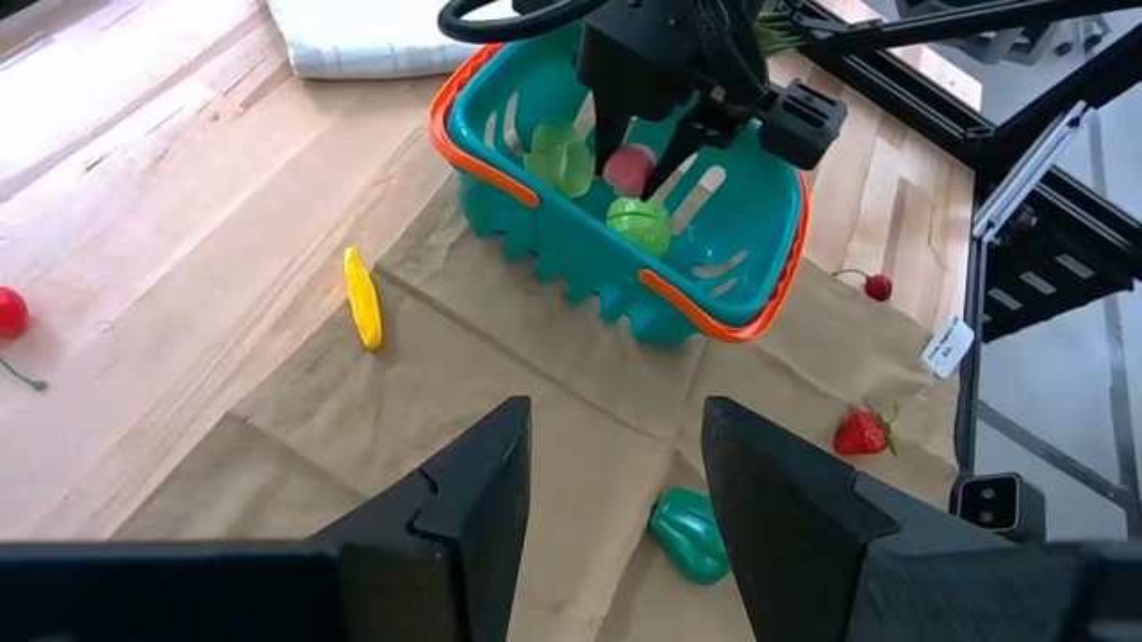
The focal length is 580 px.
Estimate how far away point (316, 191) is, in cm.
37.2
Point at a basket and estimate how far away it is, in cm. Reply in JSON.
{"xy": [696, 305], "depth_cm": 31.6}
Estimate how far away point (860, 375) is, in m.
0.46
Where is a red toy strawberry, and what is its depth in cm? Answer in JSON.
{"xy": [862, 437], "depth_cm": 41.2}
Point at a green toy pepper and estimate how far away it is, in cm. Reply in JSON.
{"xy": [684, 526], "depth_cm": 33.4}
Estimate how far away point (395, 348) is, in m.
0.35
